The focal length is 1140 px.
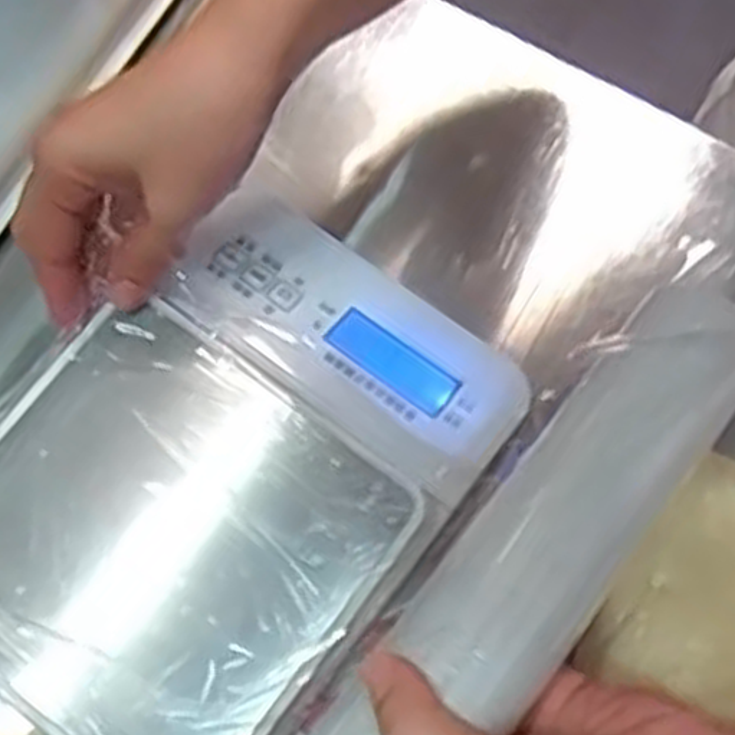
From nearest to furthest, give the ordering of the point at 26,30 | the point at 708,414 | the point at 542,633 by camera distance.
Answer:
the point at 542,633 → the point at 708,414 → the point at 26,30

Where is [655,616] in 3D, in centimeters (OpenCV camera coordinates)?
(10.0, 8.7, 40.9)

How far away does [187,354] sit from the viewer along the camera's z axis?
44.0 cm

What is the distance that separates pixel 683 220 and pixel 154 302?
0.794ft

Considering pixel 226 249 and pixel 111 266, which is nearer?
pixel 111 266

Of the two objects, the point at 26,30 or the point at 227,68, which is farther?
the point at 26,30

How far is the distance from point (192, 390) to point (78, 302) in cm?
5.6

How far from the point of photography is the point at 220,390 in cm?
43.8

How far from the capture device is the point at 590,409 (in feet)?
1.27

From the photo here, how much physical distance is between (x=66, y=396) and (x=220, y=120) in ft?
0.41

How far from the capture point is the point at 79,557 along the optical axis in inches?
16.26

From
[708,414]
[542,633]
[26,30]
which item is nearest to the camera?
[542,633]

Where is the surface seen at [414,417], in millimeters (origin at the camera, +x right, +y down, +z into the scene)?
(18, 20, 450)

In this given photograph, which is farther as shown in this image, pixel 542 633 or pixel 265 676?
pixel 265 676

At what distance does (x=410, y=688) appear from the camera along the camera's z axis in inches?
12.75

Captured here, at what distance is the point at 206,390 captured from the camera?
43.7 cm

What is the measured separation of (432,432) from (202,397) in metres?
0.09

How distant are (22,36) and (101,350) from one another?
0.15 m

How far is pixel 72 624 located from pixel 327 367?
0.452 ft

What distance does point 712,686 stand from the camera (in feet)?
1.31

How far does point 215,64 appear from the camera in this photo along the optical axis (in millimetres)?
379

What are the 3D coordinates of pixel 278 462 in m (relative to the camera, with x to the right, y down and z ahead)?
(-0.034, 0.036, 0.430)

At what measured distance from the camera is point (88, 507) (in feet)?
1.37
